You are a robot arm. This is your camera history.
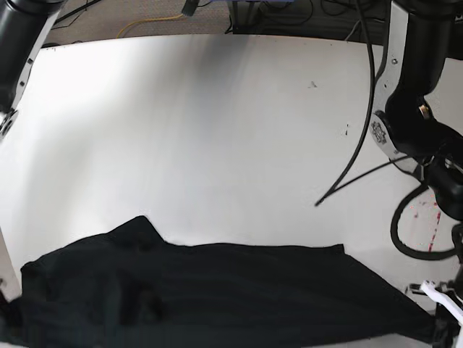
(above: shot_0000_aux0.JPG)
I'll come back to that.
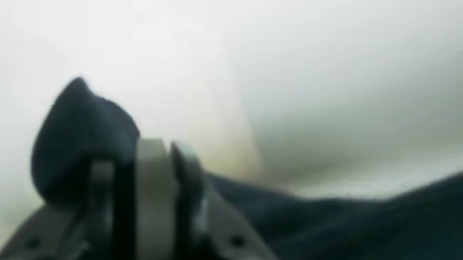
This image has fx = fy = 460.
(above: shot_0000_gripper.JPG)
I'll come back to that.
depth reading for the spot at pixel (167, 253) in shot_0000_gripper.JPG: 3.7 inches
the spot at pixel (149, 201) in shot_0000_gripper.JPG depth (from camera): 3.7 inches
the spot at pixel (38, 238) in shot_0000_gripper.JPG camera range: 3.3 inches
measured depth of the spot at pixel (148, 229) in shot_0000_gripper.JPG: 3.6 inches
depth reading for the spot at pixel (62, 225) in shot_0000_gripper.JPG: 3.5 inches
